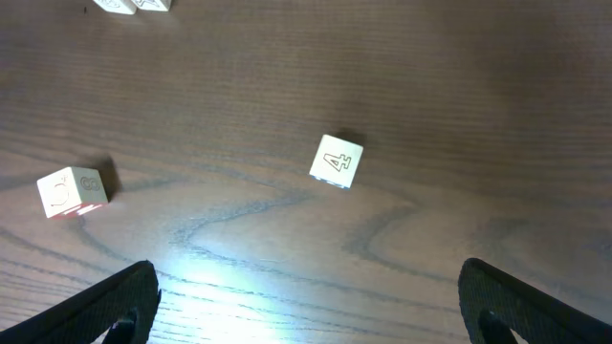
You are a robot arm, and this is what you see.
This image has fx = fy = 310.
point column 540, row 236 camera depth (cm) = 22.5
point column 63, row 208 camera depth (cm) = 23.0
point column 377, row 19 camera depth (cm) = 25.3
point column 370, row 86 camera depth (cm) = 24.8
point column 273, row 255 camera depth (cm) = 24.1
